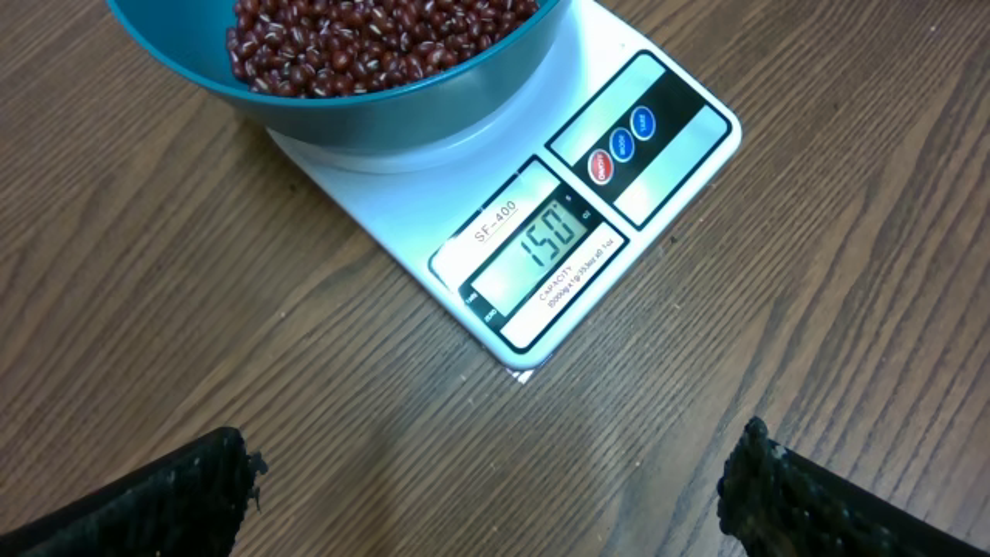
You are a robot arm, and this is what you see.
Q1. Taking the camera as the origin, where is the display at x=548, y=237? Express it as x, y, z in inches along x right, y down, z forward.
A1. (0.9, -0.7, 8.4)

